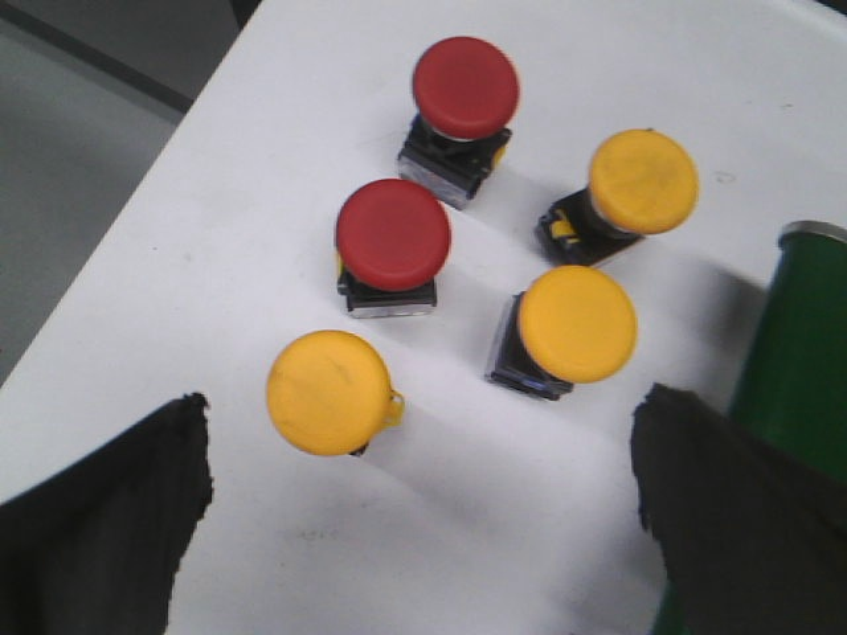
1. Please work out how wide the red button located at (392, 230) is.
37 mm
